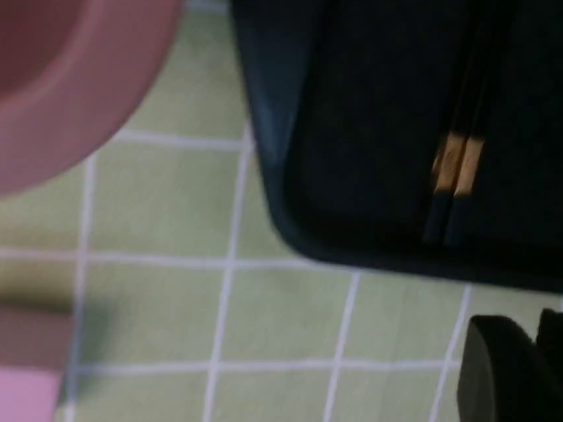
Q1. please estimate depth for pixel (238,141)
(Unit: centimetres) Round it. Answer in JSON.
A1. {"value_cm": 20}

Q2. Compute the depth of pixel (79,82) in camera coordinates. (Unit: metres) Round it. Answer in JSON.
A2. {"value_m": 0.10}

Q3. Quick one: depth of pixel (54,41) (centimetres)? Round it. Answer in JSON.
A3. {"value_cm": 10}

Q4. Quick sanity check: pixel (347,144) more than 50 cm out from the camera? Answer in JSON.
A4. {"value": false}

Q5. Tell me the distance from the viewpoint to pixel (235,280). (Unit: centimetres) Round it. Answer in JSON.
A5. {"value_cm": 21}

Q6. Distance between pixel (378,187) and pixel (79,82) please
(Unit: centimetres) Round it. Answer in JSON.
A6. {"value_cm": 13}

